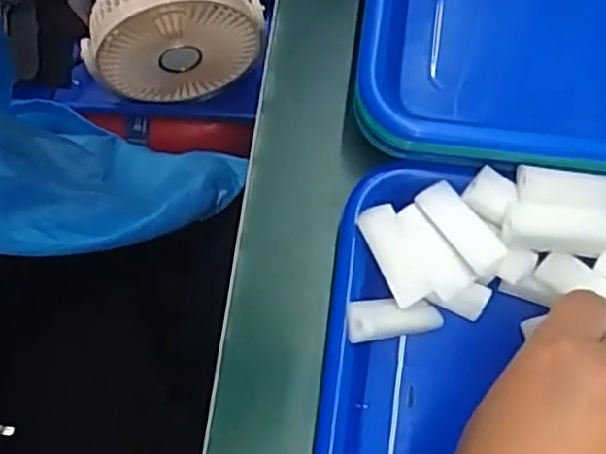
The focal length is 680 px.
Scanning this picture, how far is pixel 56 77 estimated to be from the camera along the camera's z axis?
27.68 inches

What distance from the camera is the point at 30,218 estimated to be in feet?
0.93

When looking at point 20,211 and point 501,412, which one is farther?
point 20,211

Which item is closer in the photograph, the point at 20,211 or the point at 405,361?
the point at 20,211

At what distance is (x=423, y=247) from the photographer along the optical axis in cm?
30.7

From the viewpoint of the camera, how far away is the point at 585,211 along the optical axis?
0.30m

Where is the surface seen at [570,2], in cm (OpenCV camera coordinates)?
(17.3, -14.6, 44.3)

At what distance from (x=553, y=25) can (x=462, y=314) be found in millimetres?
235

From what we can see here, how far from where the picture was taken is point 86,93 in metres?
0.72

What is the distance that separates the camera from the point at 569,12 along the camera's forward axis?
447 mm

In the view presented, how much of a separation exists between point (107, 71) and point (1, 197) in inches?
14.90

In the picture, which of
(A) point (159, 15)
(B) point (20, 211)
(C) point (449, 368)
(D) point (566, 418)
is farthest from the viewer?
(A) point (159, 15)

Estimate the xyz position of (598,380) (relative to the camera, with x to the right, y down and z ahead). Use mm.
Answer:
(99, 51, 228)

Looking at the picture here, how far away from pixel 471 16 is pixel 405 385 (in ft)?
0.92

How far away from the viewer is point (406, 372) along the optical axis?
0.33m

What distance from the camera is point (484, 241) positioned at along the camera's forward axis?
30.0cm

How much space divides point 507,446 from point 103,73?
1.671 feet

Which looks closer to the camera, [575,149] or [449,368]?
[575,149]

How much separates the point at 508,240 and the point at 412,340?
6.9cm

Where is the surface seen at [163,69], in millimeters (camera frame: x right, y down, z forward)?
(-128, -144, 620)

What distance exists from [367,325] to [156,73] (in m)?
0.41

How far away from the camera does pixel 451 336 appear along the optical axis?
1.081ft

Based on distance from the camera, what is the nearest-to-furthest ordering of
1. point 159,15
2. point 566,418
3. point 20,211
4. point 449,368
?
point 566,418 < point 20,211 < point 449,368 < point 159,15
